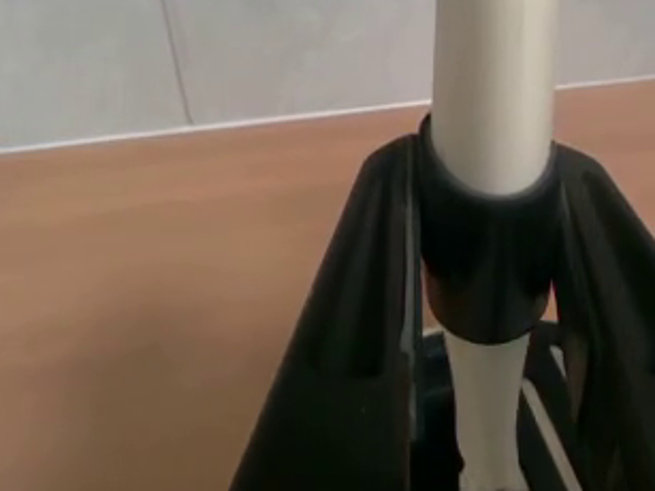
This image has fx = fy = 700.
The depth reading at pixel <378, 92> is 66.7 cm.
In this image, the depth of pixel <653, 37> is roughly 57.9 cm.
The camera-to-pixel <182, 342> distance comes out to 47.9 cm.
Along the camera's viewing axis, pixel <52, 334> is 48.5 cm out.
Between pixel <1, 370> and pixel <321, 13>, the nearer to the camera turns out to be pixel <1, 370>.
